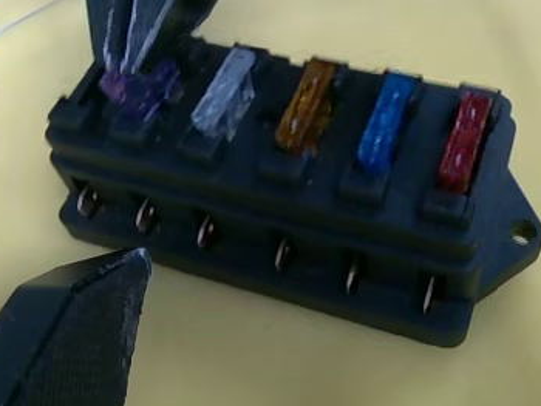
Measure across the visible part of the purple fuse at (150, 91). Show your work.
Real size ≈ 1.4 cm
Edges: (110, 100), (178, 85)
Size in the image = √((178 − 110)² + (100 − 85)²) = 70 px
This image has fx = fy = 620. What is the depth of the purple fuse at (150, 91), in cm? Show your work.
Distance from the camera = focal length × real size / size in the image = 620 × 1.4 / 70 = 12.4 cm
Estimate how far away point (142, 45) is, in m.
0.107
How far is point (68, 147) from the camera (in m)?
0.130
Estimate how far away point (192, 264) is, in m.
0.138
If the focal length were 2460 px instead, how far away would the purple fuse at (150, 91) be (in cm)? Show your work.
Distance from the camera = focal length × real size / size in the image = 2460 × 1.4 / 70 = 49.2 cm
